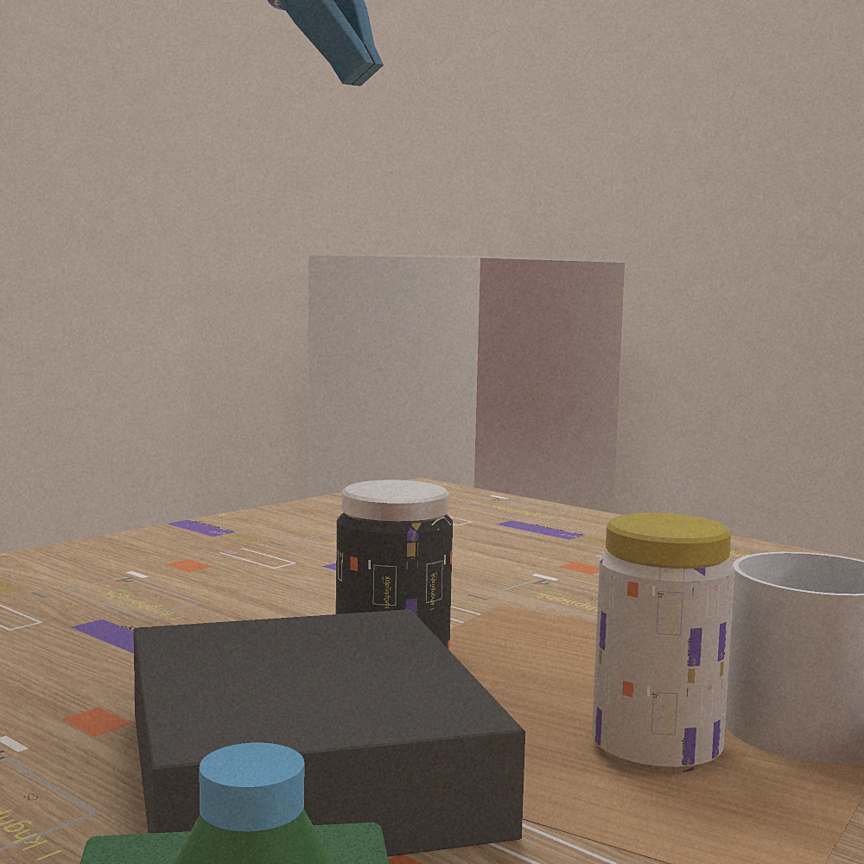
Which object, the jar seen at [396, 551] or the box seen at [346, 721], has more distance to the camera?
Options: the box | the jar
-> the jar
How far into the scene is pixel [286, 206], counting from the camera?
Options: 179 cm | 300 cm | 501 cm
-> 300 cm
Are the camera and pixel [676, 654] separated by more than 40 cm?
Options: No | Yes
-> Yes
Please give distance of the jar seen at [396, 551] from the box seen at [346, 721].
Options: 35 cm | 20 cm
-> 20 cm
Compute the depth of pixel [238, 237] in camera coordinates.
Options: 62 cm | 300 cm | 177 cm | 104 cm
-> 300 cm
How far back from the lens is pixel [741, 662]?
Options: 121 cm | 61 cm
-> 61 cm
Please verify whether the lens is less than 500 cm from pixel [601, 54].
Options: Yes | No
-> Yes
